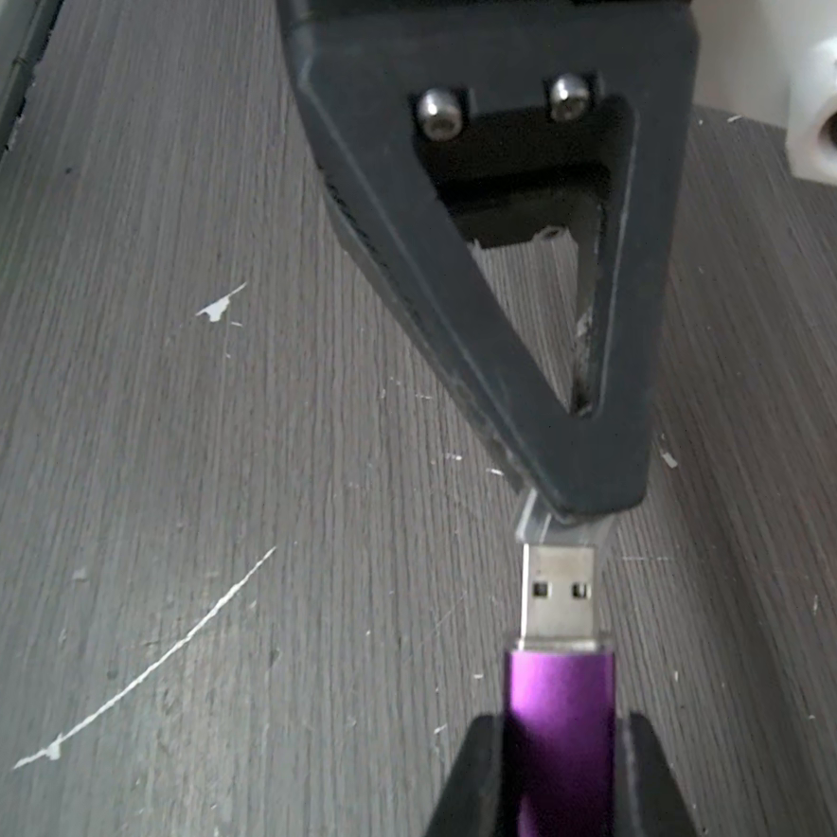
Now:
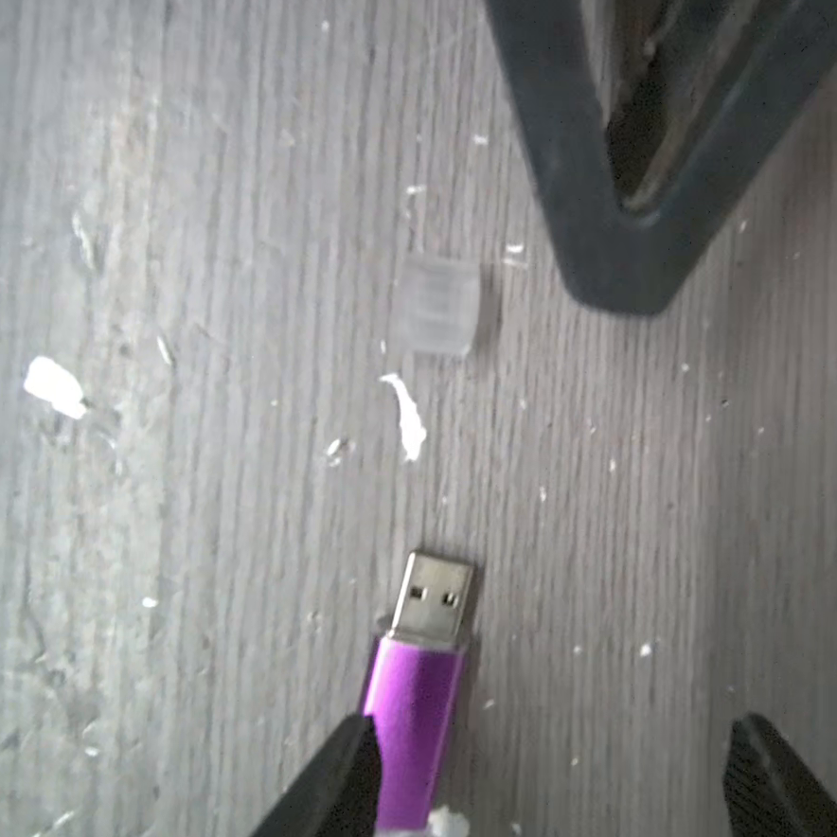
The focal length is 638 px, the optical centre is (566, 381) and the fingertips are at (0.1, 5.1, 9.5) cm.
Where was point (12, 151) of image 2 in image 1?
[176, 793]
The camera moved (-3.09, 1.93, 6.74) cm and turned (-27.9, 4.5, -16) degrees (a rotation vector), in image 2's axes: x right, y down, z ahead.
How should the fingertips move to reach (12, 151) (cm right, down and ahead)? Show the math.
Same point in image 1: (176, 793)
Lens distortion: small, but non-square pixels can throw off triangulation
Depth by eye ≈ 11.2 cm
Right of the camera ≈ -9.7 cm
Down from the camera ≈ -3.8 cm
Offset = (right, down, depth) - fingertips = (-9.7, -3.8, 11.2) - (0.1, 5.1, 9.5) = (-9.8, -8.9, 1.7) cm
Is that point where the fingertips would close? no
